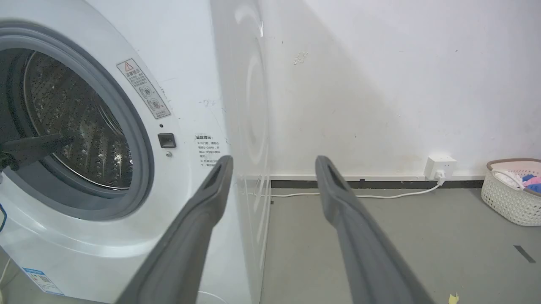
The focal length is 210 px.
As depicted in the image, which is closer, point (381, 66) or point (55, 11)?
point (55, 11)

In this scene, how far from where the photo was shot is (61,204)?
1.266ft

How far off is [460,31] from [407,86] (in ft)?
0.720

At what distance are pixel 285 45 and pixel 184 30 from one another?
1.797ft

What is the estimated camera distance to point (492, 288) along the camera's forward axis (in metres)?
0.506

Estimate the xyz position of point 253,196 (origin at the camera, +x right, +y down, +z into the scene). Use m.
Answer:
(-0.032, 0.099, 0.428)

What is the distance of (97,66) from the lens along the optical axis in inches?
10.27

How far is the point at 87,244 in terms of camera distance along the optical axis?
1.378 feet

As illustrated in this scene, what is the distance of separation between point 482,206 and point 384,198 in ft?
1.208

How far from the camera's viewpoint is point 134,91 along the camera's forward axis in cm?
26.9

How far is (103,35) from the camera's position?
24.0cm

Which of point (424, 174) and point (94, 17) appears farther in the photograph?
point (424, 174)

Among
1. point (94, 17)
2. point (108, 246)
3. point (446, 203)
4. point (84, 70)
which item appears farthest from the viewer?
point (446, 203)

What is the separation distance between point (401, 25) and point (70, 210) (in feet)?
3.261

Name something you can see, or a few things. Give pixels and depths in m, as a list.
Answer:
- socket [439, 166]: 0.802 m

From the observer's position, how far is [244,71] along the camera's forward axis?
0.344m

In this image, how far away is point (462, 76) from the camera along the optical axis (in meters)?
0.688

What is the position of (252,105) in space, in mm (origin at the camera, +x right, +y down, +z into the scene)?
(-34, -90, 423)
